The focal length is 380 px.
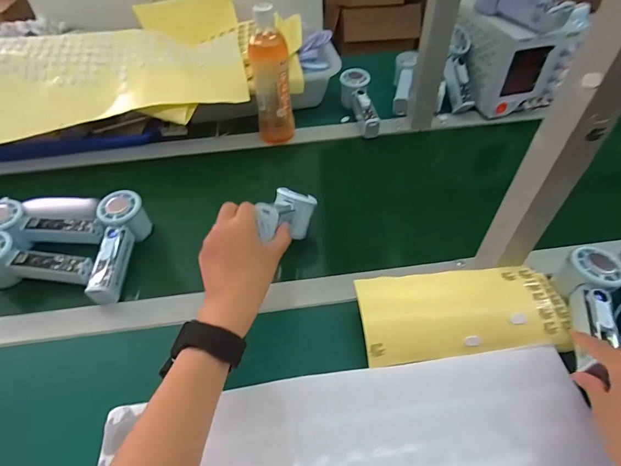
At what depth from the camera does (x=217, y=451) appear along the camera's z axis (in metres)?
0.351

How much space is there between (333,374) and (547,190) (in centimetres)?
28.4

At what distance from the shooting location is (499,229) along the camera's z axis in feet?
1.463

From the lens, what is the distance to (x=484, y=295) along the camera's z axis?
1.436 feet

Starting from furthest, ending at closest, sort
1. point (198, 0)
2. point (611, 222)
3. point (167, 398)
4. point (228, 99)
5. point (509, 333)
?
point (611, 222) > point (198, 0) > point (228, 99) > point (509, 333) > point (167, 398)

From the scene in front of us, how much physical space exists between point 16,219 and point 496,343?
0.632 meters

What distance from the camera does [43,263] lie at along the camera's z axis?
49.2 cm

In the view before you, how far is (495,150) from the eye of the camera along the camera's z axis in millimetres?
742

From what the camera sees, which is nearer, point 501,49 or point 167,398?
point 167,398

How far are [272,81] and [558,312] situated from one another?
0.510 m

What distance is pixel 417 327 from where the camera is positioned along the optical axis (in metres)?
0.422

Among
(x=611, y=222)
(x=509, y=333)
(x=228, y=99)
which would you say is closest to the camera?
(x=509, y=333)

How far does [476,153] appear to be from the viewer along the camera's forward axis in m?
0.779

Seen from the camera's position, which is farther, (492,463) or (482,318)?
(482,318)

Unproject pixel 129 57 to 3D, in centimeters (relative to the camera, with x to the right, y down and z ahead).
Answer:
(-32.5, -31.6, 67.8)

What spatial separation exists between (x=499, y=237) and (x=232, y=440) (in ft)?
1.193

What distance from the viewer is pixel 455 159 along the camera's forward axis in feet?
2.699

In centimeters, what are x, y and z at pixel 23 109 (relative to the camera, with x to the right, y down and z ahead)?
(-47.2, -20.3, 62.2)

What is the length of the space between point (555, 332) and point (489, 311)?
0.074 m

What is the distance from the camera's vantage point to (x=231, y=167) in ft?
2.498

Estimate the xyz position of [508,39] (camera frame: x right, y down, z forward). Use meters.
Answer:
(0.325, -0.317, 0.619)

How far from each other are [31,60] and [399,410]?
79.4 centimetres

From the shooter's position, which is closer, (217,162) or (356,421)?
(356,421)
